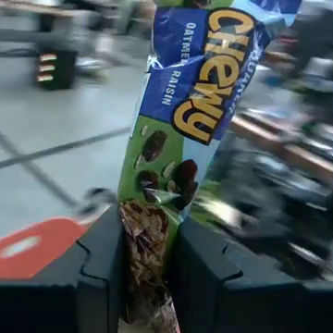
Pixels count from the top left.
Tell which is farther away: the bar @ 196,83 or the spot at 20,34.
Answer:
spot at 20,34
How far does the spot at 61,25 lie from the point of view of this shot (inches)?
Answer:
147
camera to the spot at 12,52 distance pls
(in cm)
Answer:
363
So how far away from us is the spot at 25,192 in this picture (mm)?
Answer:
2093
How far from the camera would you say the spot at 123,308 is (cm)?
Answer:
9
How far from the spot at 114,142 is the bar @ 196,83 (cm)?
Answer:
309
